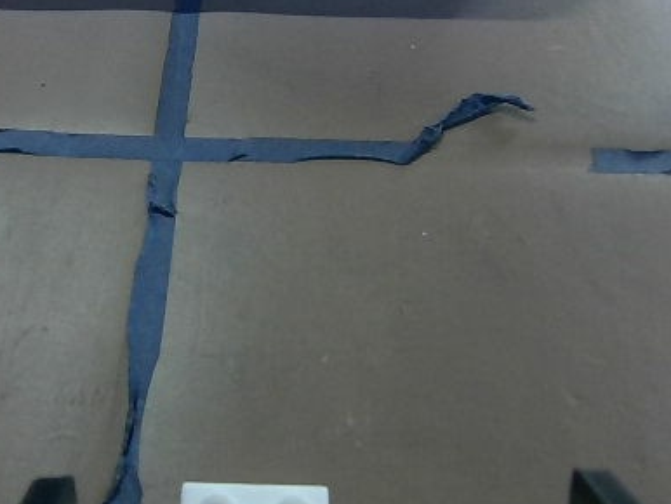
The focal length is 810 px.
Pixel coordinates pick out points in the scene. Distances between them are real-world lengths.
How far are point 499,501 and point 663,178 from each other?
12.0 cm

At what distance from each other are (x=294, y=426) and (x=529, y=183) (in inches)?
4.25

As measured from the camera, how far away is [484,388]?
0.22 metres

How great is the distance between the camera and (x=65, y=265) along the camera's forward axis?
0.741 feet

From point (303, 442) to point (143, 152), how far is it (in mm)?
106

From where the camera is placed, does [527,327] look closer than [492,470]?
No

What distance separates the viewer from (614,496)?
0.14m

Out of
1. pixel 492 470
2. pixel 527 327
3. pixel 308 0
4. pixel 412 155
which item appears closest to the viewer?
pixel 492 470

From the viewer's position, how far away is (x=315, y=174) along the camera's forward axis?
25.1 centimetres

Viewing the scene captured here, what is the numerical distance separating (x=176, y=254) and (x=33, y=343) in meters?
0.05

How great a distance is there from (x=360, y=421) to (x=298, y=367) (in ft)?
0.07

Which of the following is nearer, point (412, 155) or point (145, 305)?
point (145, 305)

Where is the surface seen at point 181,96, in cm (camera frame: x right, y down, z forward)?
(-5.1, -5.2, 26.5)

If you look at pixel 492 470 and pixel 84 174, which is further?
pixel 84 174

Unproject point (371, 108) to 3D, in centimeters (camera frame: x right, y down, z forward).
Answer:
(1.2, -4.8, 26.9)

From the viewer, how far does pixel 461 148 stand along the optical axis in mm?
262

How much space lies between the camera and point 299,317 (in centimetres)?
22.3

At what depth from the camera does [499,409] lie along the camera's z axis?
213mm

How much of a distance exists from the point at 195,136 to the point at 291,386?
9.1 centimetres

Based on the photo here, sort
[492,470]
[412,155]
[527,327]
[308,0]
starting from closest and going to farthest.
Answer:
[492,470], [527,327], [412,155], [308,0]

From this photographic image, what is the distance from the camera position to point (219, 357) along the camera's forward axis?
214 mm

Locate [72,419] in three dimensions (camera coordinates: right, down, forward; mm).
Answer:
(-66, 42, 201)

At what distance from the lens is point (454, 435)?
0.683ft
